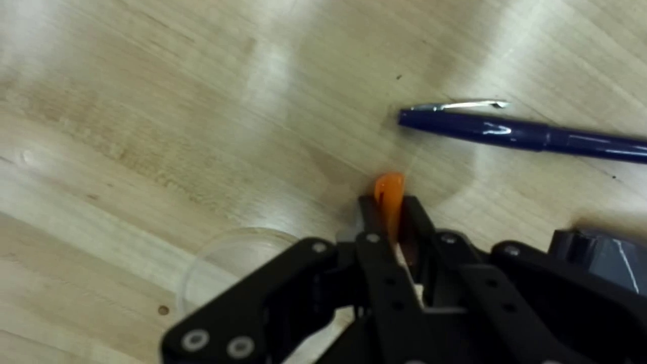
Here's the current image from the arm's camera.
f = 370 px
distance camera to the blue pen at pixel column 479, row 130	146 millimetres
the surface at column 286, row 16/the surface at column 241, row 173 closer to camera	the surface at column 286, row 16
the surface at column 264, row 187 depth value	169 millimetres
